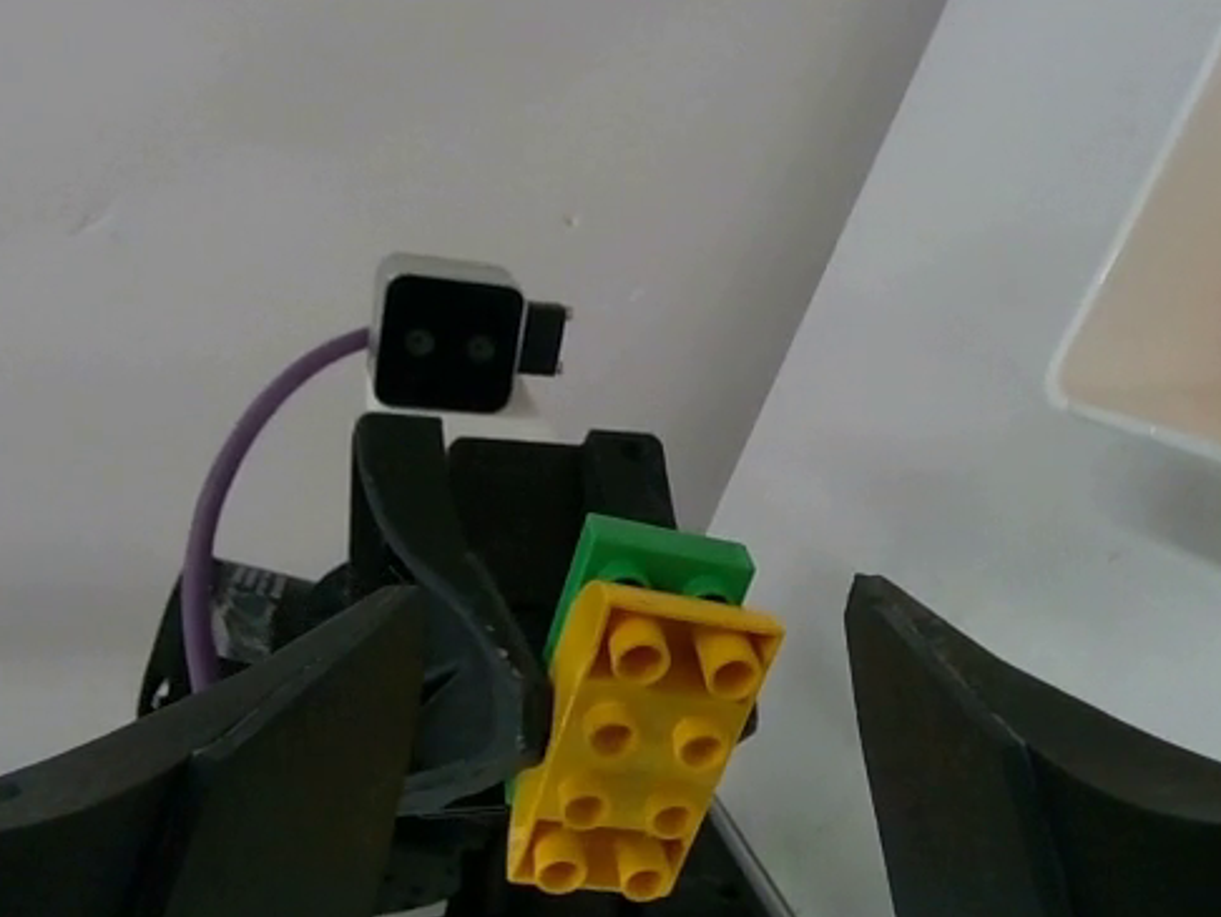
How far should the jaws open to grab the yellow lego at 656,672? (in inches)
1.1 in
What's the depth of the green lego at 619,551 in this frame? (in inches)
6.9 in
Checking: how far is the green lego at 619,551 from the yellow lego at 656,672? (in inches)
1.0 in
